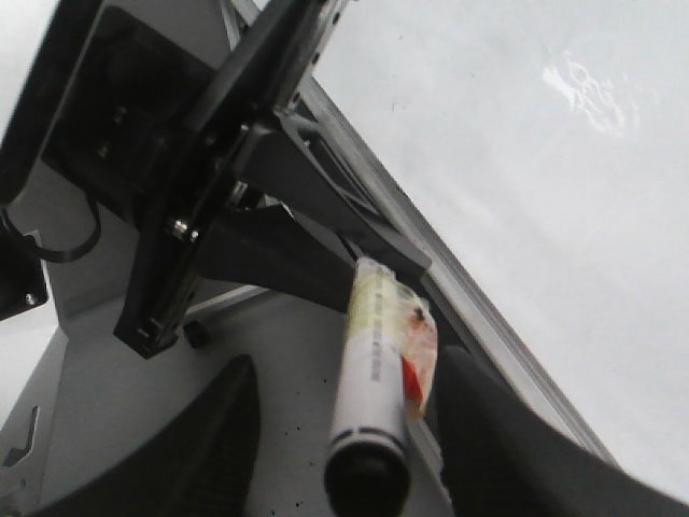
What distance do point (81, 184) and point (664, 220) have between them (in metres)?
0.238

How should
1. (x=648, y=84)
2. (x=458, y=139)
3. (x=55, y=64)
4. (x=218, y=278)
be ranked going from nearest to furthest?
(x=55, y=64) < (x=218, y=278) < (x=648, y=84) < (x=458, y=139)

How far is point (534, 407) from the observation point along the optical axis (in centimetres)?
26.1

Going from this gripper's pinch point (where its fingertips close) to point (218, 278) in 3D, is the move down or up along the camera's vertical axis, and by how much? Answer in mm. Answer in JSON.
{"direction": "up", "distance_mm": 21}

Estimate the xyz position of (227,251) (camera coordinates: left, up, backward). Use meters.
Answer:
(0.041, -0.001, -0.179)

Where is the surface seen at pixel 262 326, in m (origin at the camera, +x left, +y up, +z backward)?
(0.221, -0.203, -1.347)

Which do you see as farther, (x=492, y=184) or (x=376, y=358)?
(x=492, y=184)

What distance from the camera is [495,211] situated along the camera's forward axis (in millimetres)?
295

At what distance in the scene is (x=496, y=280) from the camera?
291 mm

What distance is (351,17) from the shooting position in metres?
0.407

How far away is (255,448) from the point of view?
10.7 cm

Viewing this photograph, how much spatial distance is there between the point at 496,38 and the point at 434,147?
7.0cm

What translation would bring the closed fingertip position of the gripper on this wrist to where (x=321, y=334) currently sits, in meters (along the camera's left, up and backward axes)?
(0.070, -0.188, -1.208)

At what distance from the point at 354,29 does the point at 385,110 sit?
0.264ft

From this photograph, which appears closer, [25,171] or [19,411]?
[25,171]

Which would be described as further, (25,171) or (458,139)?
(458,139)

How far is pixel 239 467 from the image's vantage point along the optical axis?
9.5 centimetres

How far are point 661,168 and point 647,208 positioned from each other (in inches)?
0.71

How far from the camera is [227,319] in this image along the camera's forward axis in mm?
1366

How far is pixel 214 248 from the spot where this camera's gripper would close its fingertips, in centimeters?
8.4

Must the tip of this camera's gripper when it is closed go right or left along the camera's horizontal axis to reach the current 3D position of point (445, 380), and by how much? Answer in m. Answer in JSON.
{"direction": "right", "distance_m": 0.018}

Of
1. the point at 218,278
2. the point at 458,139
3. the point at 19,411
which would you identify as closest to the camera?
the point at 218,278

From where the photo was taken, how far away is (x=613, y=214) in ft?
0.811

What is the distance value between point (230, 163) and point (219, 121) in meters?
0.014

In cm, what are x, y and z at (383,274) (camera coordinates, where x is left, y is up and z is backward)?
(-1.1, -0.8, -16.0)

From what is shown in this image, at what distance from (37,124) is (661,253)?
0.238 meters

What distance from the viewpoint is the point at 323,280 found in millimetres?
178
